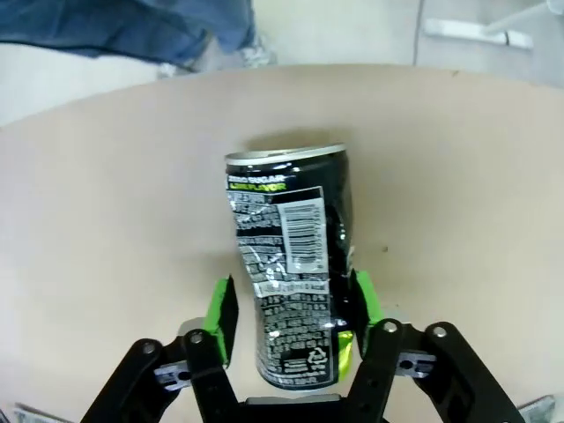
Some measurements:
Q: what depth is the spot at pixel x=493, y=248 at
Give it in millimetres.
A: 157 mm
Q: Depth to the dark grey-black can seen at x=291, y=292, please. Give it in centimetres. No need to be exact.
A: 13 cm
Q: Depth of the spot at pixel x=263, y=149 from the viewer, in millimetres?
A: 151 mm
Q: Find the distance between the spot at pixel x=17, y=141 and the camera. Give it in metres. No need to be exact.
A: 0.16 m
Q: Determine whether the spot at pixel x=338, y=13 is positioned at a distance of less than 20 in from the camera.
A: nope
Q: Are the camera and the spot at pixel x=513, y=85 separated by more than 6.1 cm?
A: yep
